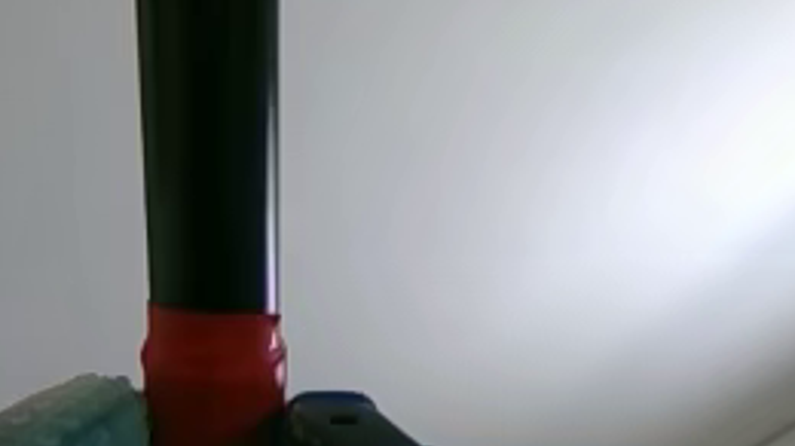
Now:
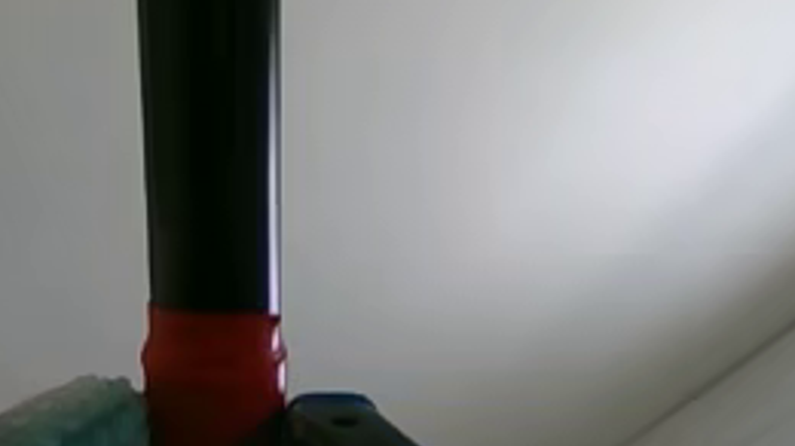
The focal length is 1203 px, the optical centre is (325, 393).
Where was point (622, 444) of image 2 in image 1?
out of view
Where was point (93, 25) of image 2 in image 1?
[114, 75]
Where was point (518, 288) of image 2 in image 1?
[534, 362]
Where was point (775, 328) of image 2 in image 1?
[794, 415]
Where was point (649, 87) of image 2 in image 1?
[683, 166]
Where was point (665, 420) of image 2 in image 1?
out of view
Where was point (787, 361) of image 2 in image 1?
out of view
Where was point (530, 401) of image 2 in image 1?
out of view
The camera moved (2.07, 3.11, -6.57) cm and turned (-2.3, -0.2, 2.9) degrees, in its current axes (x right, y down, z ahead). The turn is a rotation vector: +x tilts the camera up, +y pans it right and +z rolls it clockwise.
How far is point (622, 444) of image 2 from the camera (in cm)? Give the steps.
In image 1: out of view, so can't triangulate
Estimated depth ~ 280.1 cm
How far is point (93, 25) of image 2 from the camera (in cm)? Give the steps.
In image 1: (114, 75)
Lens distortion: small
Corrected for the turn = (114, 75) rotated by (2.3, 0.2, -2.9) degrees = (99, 34)
Shift in y = 34 - 25 = 9 px, too small to triangulate
Estimated depth ~ 149.7 cm
